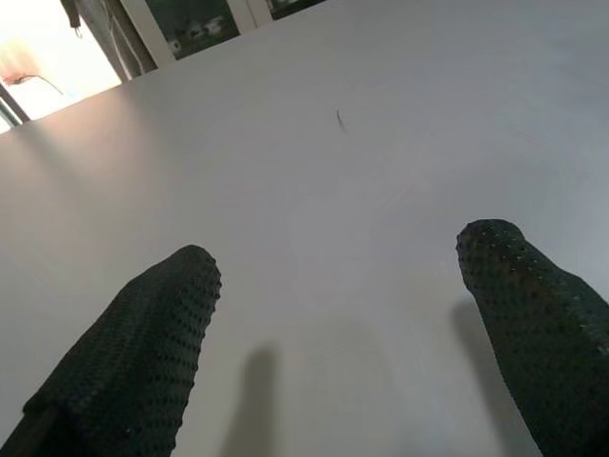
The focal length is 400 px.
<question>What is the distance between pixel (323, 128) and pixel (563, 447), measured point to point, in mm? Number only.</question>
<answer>249</answer>
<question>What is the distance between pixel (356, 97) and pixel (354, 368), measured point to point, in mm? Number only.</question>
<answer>224</answer>
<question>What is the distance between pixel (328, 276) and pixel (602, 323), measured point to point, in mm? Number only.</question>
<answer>121</answer>
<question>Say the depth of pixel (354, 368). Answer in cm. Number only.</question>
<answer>13.9</answer>
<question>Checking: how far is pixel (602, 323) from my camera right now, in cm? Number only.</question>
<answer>6.0</answer>
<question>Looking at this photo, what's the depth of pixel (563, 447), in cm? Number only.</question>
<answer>6.2</answer>
